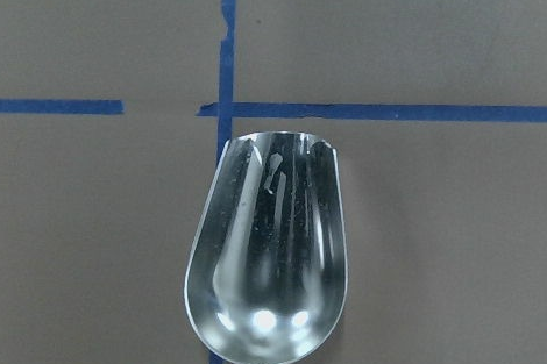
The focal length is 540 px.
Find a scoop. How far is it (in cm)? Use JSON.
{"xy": [264, 291], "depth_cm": 33.4}
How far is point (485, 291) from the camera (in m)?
0.344
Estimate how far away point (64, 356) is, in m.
0.380
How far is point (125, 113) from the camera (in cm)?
36.6
